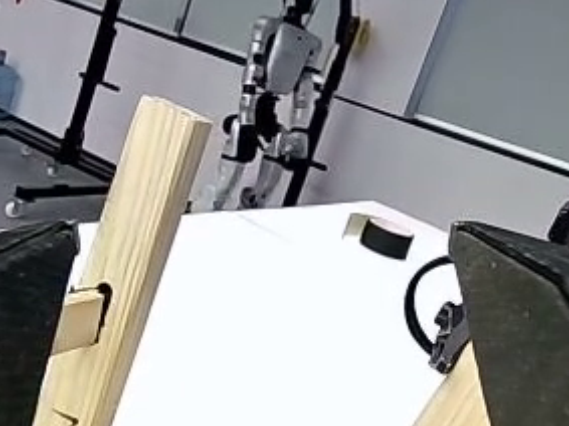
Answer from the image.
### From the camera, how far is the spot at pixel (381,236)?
Around 40.5 in.

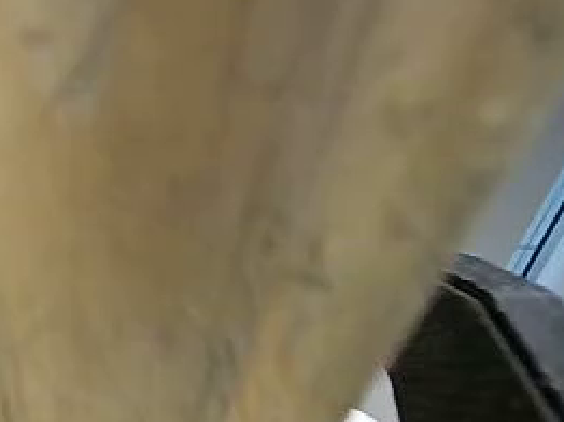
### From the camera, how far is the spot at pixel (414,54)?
Around 2.1 in.

